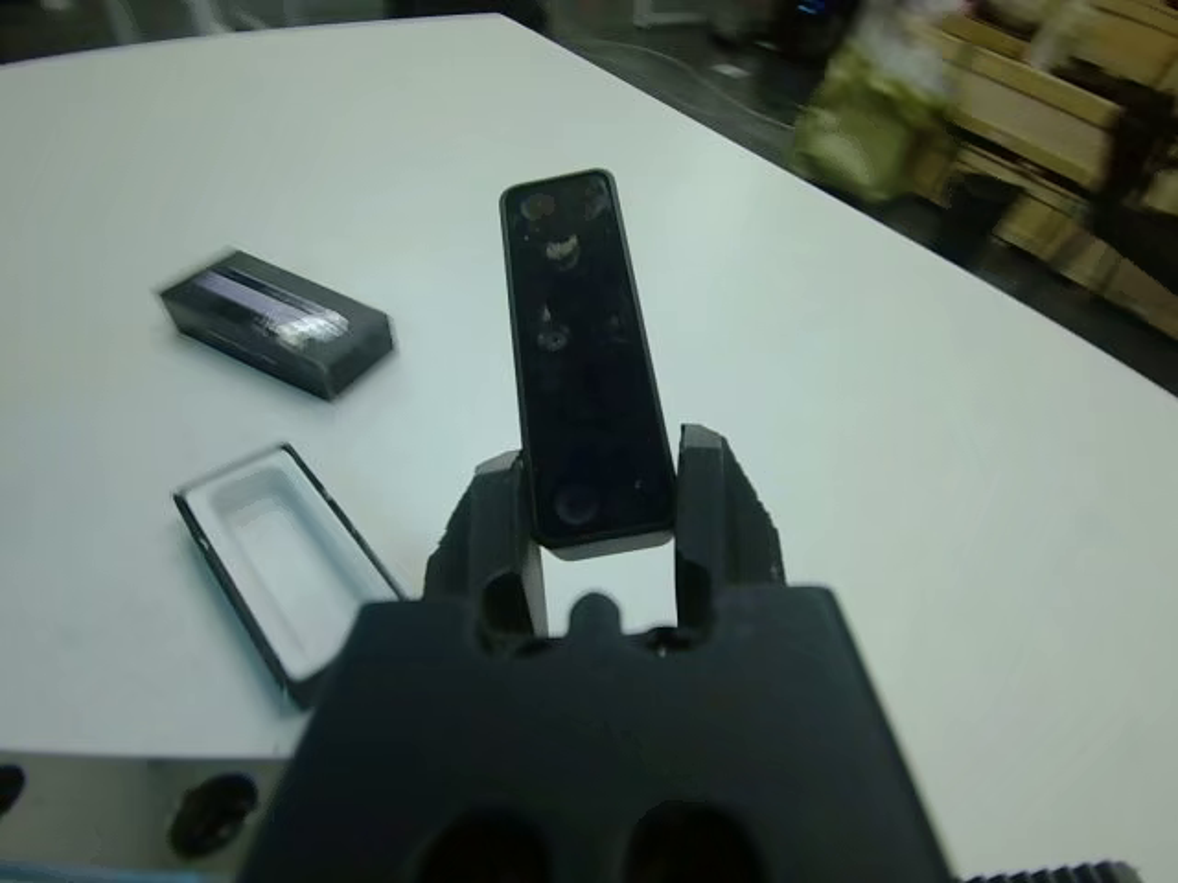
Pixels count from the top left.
**Question:** The box near (288,326) length?
(A) 11.3 centimetres
(B) 18.5 centimetres
**Answer:** (A) 11.3 centimetres

**Question:** camera to the box near (288,326) distance pls
(A) 29.0 centimetres
(B) 56.1 centimetres
**Answer:** (A) 29.0 centimetres

